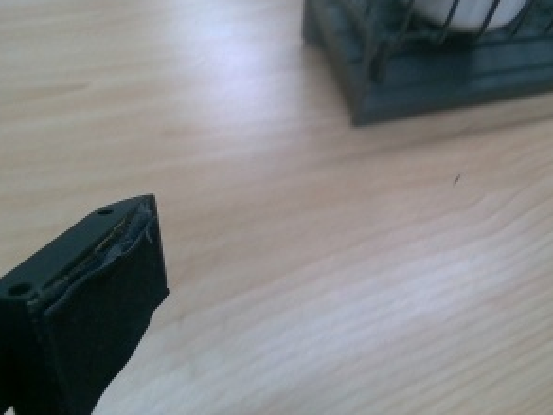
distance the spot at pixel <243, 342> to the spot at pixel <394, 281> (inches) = 3.2
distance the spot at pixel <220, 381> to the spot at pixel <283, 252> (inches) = 2.8
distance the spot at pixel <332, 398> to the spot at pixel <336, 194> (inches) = 4.5
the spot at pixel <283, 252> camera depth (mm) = 220
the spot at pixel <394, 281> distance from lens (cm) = 20.9
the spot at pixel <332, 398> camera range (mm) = 176
